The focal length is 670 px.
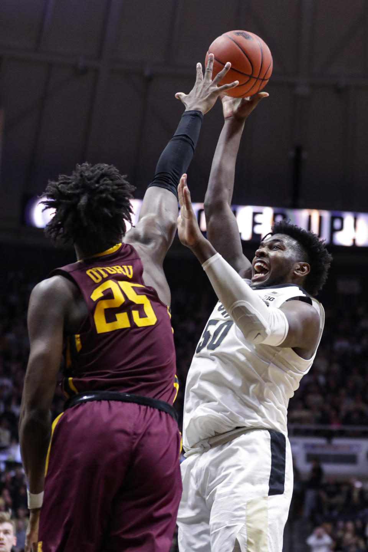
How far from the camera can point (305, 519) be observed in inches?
454

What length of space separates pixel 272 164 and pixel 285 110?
54.8 inches

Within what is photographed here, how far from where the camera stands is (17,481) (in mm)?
10039

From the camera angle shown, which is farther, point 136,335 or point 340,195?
point 340,195

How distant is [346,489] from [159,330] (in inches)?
419

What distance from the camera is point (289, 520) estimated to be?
446 inches

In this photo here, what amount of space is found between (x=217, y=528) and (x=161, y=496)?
0.74m

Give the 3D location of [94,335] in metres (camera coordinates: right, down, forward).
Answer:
(-0.32, 0.21, 2.37)

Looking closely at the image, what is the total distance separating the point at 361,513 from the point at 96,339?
1031 cm

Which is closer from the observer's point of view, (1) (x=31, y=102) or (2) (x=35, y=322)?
(2) (x=35, y=322)

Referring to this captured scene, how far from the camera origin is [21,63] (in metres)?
15.0

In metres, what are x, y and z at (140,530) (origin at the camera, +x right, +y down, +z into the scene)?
(-0.15, 0.85, 2.24)

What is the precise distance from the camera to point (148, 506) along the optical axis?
7.48ft

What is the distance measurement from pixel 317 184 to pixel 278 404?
14145 mm

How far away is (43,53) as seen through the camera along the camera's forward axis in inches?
582

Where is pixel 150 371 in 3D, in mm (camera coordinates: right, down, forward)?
(-123, 348, 2436)

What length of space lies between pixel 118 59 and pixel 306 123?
459 cm

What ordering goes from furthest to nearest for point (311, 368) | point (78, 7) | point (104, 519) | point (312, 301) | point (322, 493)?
1. point (311, 368)
2. point (78, 7)
3. point (322, 493)
4. point (312, 301)
5. point (104, 519)

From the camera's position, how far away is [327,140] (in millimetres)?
15906

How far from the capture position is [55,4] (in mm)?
14172

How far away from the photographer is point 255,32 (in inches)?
573

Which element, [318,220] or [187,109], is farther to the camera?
[318,220]

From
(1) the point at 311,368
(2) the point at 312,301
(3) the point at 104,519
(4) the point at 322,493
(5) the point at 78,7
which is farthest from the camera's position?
(1) the point at 311,368
